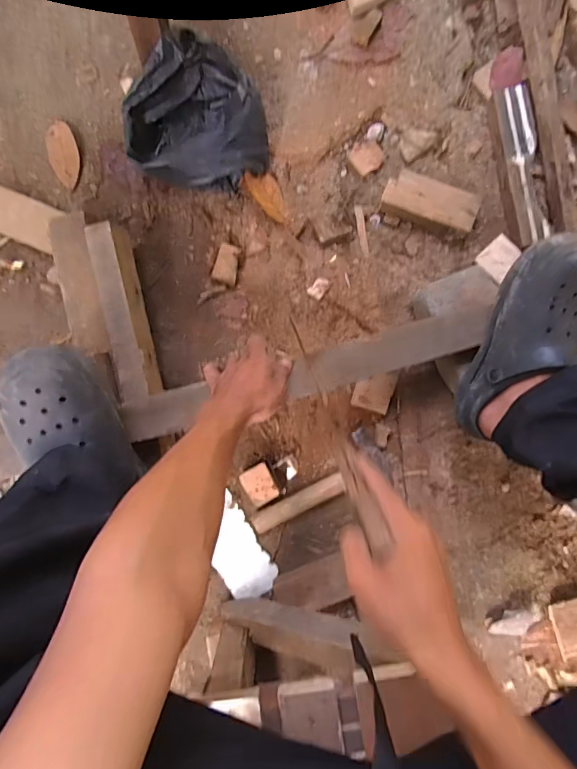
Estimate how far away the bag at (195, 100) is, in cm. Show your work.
Endpoints: (192, 30), (192, 190)
True span ≈ 23.3 cm
Apparent span = 190 - 30 = 160 px
Focal length ≈ 460 px
Depth = focal length * true span / apparent span = 460 * 23.3 / 160 = 67.0 cm
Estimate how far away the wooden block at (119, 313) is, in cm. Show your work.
Endpoints: (104, 222), (143, 402)
True span ≈ 25.3 cm
Apparent span = sqrt((143 - 104)^2 + (402 - 222)^2) = 184 px
Depth = focal length * true span / apparent span = 460 * 25.3 / 184 = 63.2 cm
